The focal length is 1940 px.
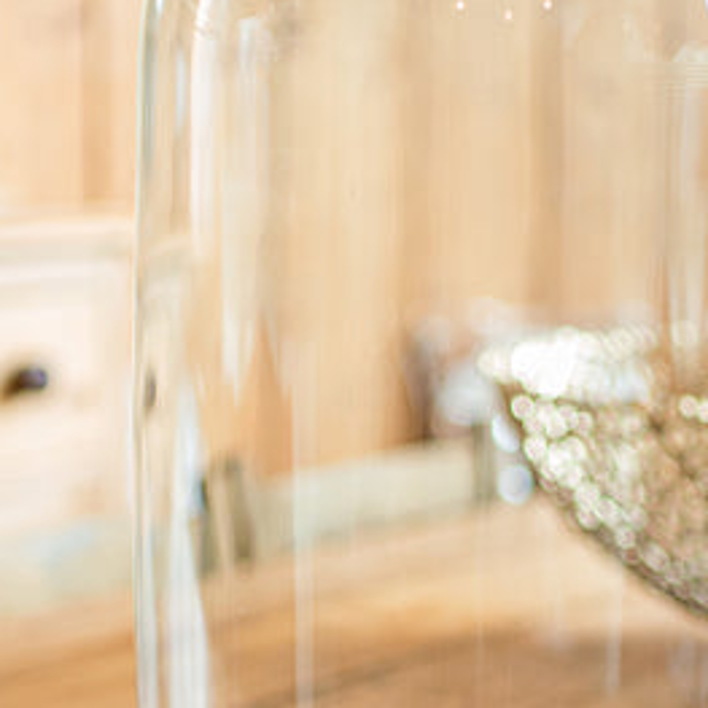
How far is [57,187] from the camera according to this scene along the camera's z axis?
9.06ft

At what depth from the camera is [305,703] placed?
0.89 m

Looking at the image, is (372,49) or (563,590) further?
(563,590)

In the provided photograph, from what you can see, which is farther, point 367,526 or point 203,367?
point 367,526

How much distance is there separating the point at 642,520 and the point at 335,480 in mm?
374

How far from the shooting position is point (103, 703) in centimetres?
106

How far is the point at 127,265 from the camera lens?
2344mm

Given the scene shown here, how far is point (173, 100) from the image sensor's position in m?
0.75

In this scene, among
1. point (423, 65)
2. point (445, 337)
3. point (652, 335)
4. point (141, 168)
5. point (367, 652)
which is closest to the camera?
point (141, 168)

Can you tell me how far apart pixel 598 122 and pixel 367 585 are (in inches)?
17.2

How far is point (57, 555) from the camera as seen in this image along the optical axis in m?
1.32

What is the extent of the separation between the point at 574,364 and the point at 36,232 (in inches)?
39.1

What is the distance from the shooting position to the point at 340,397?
1.00m

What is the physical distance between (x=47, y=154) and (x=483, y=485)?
53.0 inches

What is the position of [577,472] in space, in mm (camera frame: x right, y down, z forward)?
(126, 67, 1090)

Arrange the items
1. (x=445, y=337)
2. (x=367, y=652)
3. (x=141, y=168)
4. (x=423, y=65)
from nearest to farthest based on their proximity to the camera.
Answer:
(x=141, y=168) < (x=423, y=65) < (x=367, y=652) < (x=445, y=337)

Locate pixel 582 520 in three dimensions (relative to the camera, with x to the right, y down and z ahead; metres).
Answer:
(0.13, 0.09, 1.09)

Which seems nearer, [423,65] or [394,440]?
[423,65]

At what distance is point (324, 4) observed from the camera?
774 mm

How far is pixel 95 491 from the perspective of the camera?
231 cm

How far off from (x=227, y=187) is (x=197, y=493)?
0.12 metres

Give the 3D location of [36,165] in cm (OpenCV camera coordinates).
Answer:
(-44, -26, 273)

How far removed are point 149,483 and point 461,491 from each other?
2.73ft
